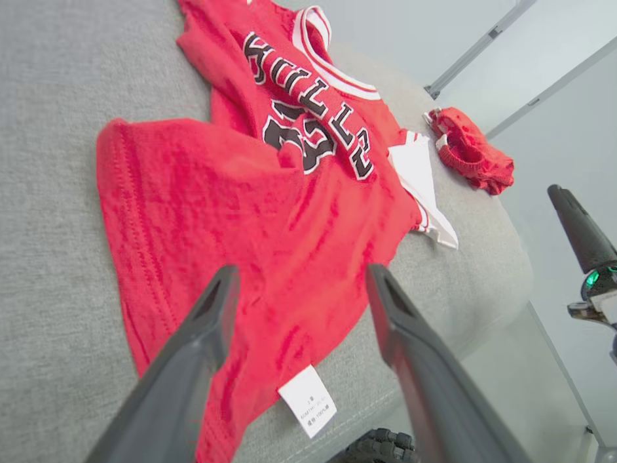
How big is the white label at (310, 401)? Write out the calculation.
True size ≈ 3.3 cm
Edge pixels: (294, 377), (326, 424)
Size in pixels = √((326 - 294)² + (424 - 377)²) = 57 px
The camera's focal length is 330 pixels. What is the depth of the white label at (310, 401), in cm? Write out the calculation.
Depth = focal length × true size / size in pixels = 330 × 3.3 / 57 = 19.1 cm
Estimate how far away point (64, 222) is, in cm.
14.9
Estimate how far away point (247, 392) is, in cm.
16.0
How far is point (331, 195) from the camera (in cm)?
24.9
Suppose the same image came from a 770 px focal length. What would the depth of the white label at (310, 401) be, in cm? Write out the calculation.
Depth = focal length × true size / size in pixels = 770 × 3.3 / 57 = 44.6 cm
